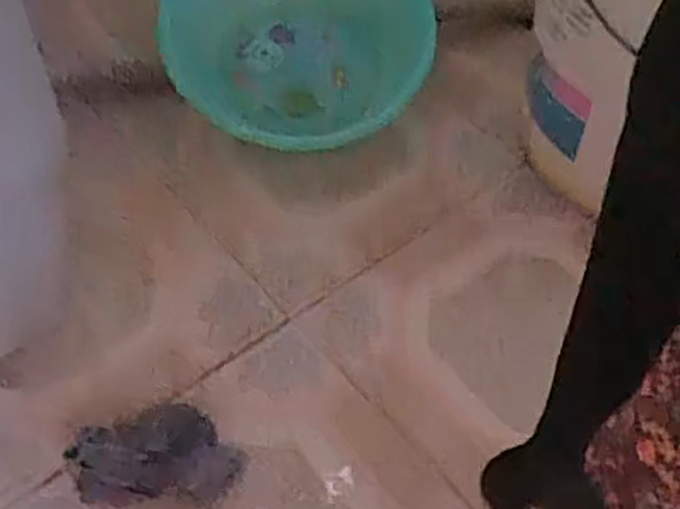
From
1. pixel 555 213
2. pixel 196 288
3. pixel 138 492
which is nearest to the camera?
pixel 138 492

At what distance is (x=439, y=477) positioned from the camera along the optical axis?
0.67 m

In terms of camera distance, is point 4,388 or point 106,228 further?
point 106,228

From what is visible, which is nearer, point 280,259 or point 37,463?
point 37,463

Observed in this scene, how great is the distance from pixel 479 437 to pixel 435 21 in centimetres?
54.9

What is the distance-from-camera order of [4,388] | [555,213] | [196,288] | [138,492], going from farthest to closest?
[555,213]
[196,288]
[4,388]
[138,492]

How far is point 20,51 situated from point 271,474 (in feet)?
2.24

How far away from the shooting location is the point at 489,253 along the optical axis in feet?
2.71

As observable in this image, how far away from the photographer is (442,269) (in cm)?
81.1

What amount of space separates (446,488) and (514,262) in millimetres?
249

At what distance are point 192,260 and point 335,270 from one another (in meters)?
0.18

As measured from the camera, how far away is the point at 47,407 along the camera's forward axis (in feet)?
2.33

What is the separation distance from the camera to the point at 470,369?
0.74m

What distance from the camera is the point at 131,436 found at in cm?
65.0

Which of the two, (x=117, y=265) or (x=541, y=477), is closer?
(x=541, y=477)

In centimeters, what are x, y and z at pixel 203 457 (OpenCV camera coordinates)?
(-10.5, 15.7, 66.0)

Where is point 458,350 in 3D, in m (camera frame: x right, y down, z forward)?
(0.105, 0.086, 0.749)

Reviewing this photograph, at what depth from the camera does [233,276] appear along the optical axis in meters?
0.79

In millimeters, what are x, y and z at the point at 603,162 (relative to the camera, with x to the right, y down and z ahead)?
(248, -87, 791)

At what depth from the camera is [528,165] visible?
0.90 m

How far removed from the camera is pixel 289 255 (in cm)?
91.8

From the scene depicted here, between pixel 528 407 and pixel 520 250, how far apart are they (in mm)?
179

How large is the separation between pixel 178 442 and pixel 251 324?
0.485ft
